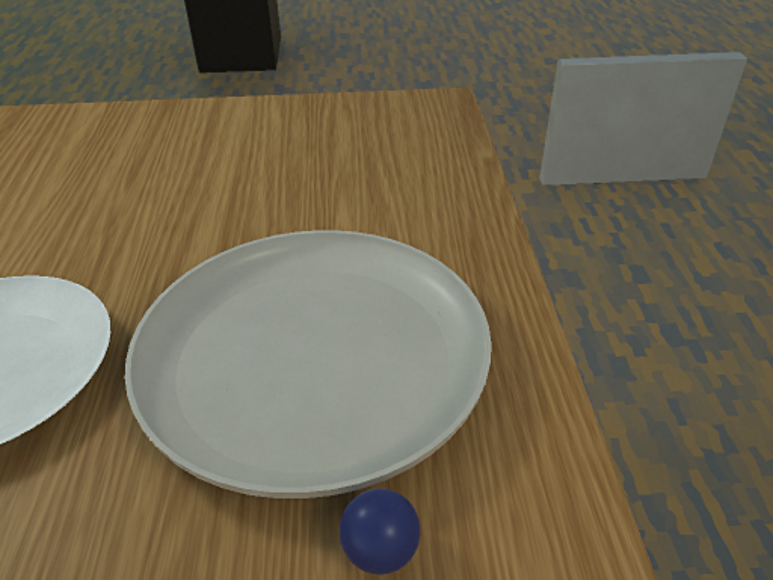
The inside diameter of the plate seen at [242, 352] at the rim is 9 inches.
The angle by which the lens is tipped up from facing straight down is 49 degrees.
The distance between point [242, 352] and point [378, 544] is 7 inches.
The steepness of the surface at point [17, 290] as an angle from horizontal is 30 degrees.
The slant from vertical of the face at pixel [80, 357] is 68 degrees.
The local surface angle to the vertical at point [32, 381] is 90 degrees.
